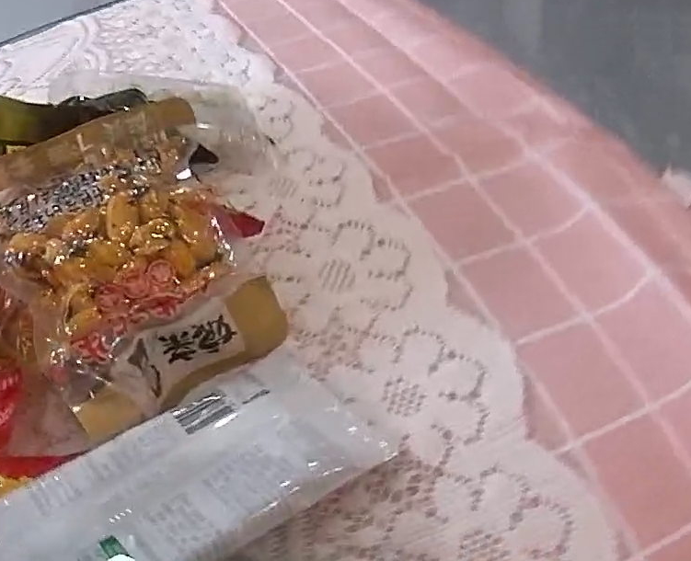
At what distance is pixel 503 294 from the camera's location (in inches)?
11.34

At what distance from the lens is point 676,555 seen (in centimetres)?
21.2

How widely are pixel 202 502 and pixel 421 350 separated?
0.355 ft

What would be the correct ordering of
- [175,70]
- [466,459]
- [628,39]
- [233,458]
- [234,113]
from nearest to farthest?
1. [233,458]
2. [466,459]
3. [234,113]
4. [175,70]
5. [628,39]

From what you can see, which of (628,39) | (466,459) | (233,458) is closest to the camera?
(233,458)

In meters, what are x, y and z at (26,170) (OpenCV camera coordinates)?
(-0.111, -0.043, 0.228)

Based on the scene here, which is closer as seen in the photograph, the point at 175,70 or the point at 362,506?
the point at 362,506

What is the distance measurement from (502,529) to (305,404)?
0.084 metres

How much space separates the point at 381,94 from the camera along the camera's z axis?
0.392 meters

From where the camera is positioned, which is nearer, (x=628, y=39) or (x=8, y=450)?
(x=8, y=450)

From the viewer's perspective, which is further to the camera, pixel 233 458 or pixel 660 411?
pixel 660 411

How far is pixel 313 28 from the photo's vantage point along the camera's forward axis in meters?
0.461

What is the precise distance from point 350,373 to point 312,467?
5.0 cm

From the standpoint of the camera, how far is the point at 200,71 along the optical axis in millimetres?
425

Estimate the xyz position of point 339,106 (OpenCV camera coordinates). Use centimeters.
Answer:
(-0.1, -9.8, 38.4)

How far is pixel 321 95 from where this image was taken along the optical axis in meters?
0.393

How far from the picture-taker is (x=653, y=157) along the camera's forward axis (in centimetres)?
102.0

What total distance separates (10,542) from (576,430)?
20.3cm

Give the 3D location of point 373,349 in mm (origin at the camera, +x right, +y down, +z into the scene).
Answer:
(11, 27, 271)

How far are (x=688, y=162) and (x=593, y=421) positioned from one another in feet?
3.059

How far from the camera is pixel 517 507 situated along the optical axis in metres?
0.228

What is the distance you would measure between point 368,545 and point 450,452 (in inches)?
1.83

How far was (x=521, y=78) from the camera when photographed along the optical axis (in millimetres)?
413
